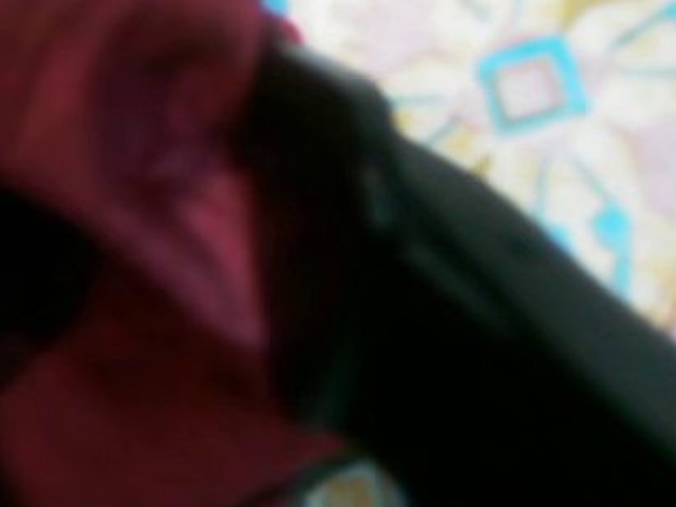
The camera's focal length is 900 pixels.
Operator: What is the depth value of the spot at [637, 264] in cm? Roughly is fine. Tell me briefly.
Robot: Maybe 14 centimeters.
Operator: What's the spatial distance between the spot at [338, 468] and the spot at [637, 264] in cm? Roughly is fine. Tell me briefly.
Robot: Around 5 centimeters.
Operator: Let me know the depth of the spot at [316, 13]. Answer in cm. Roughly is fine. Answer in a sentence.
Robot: It's about 15 centimeters away.
